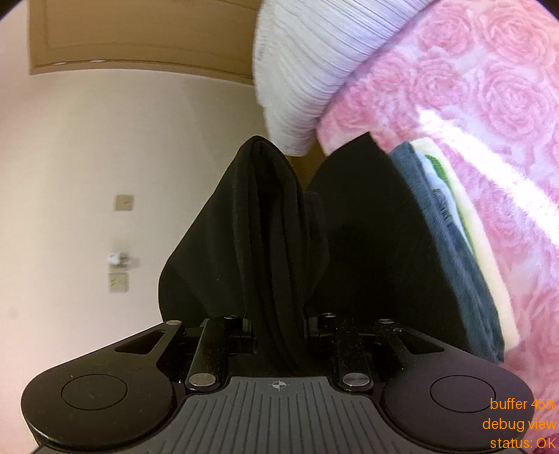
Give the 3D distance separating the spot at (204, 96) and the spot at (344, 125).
~162.0 cm.
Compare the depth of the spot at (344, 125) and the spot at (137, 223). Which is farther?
The spot at (137, 223).
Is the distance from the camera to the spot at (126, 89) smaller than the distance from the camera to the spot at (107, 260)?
No.
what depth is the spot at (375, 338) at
~8.3 cm.
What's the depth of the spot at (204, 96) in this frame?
~165.3 cm.
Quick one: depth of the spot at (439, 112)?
~28.7 cm.
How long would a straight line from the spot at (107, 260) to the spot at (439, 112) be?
~126.5 cm.
